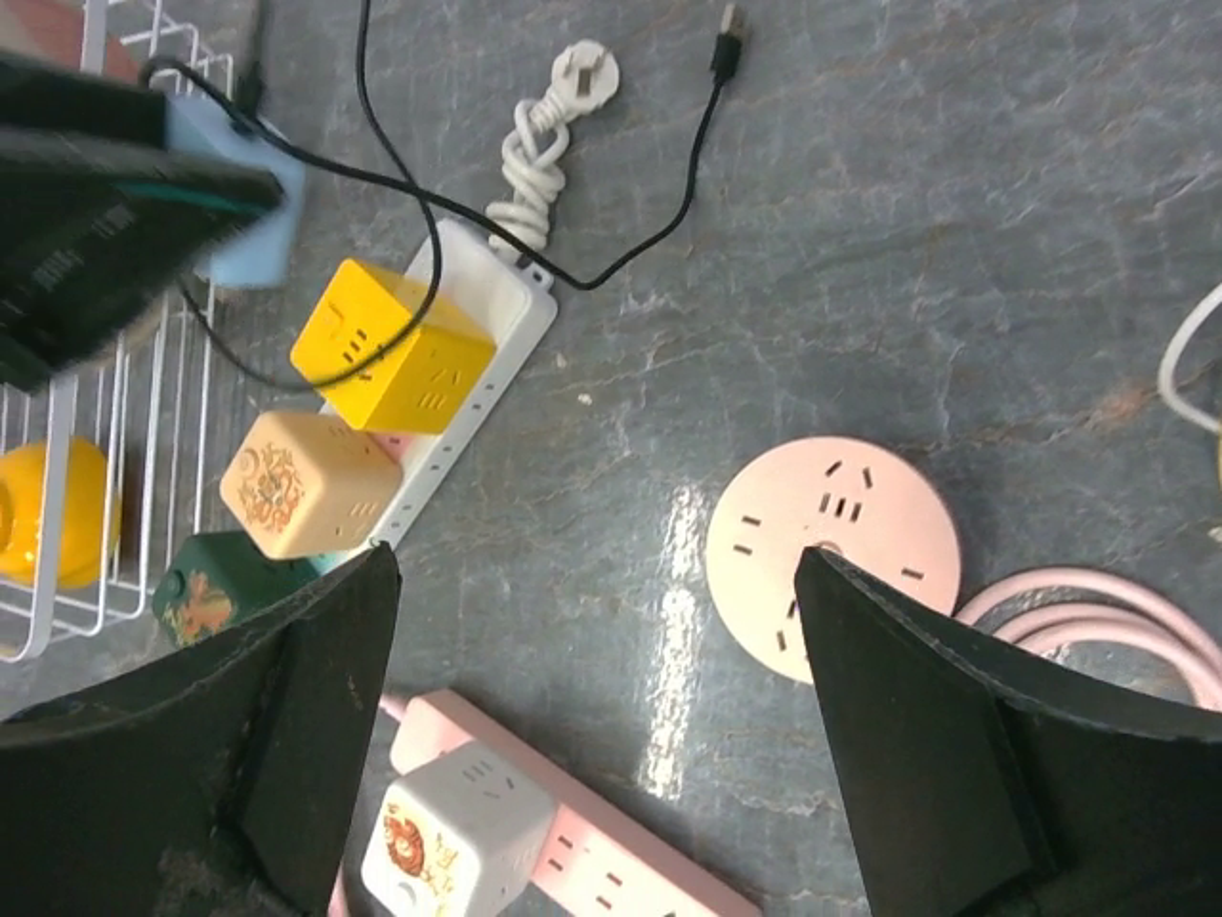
- In terms of the image's left and right, which way does the long pink power strip go to reach the round pink socket disc?
- right
- To bring the round pink socket disc to the plug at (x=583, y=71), should the robot move it toward the left or the right side of the image?
- left
- Against the round pink socket disc, is the white adapter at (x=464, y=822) down or up in the picture?
- down
